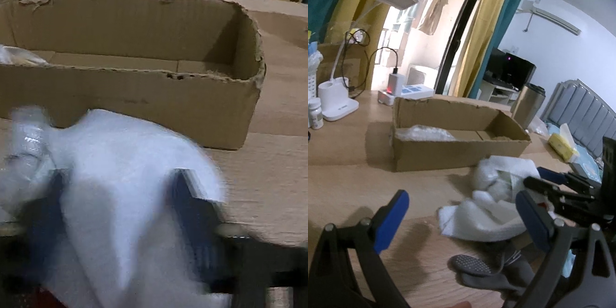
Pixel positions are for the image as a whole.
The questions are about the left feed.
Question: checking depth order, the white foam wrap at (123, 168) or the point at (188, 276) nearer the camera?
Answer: the point at (188, 276)

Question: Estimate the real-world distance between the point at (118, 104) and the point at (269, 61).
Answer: ~19.8 cm

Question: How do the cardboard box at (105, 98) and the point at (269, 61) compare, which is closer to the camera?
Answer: the cardboard box at (105, 98)

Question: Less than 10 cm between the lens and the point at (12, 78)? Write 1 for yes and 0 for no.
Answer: 0

